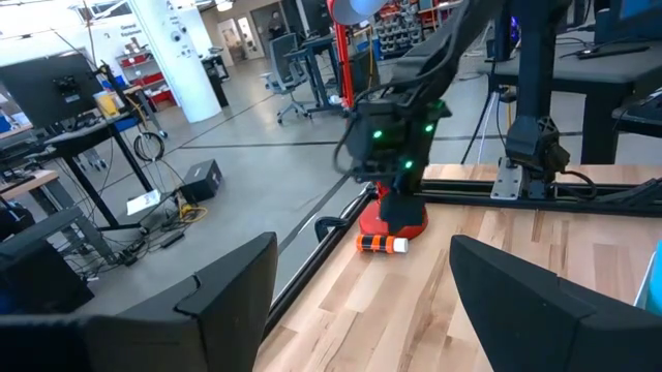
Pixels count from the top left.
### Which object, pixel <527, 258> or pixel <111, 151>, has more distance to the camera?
pixel <111, 151>

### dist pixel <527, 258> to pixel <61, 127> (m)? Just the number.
3.18

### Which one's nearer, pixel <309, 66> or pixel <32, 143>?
pixel <32, 143>

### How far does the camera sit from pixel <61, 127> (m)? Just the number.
2.54

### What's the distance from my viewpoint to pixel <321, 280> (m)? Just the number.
0.64

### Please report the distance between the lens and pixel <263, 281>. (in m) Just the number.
0.09

